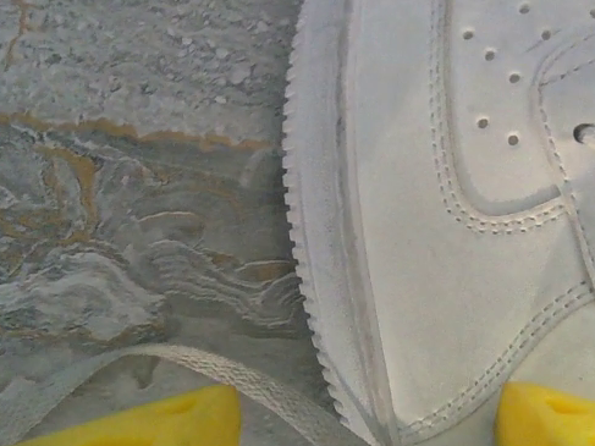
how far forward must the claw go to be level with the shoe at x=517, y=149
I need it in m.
0.024 m.

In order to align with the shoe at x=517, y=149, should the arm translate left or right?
Right.

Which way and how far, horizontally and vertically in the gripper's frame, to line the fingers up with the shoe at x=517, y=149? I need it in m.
Right 0.029 m, up 0.045 m.

